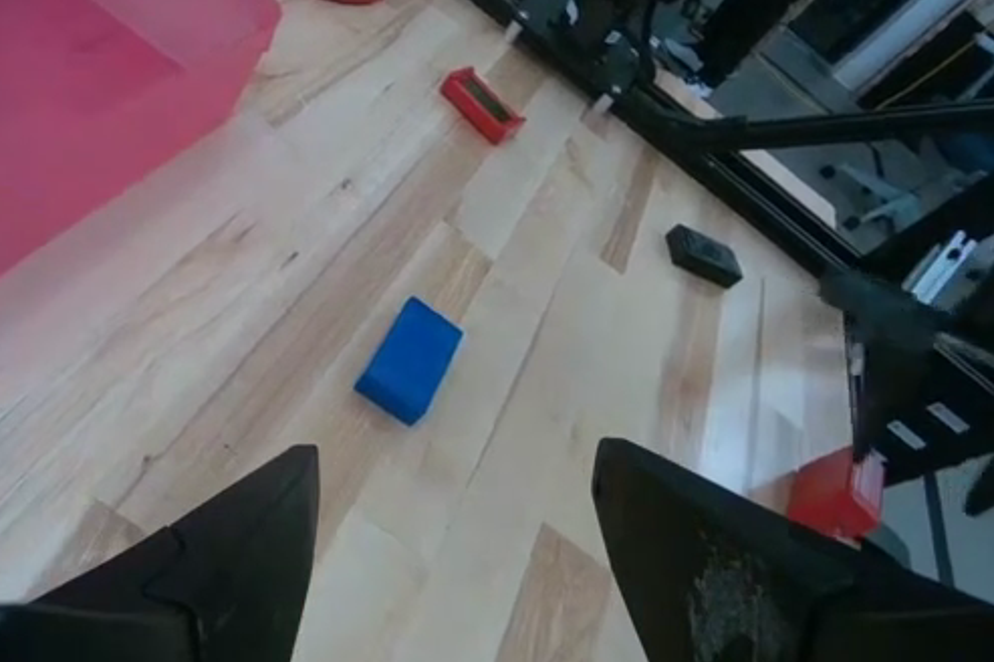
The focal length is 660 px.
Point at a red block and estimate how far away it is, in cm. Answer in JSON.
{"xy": [837, 489], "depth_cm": 40.1}
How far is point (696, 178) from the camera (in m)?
0.643
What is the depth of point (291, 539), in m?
0.087
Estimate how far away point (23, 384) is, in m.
0.253
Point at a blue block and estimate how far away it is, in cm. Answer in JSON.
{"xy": [398, 382], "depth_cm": 31.7}
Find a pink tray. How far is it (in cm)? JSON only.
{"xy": [89, 75], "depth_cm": 34.9}
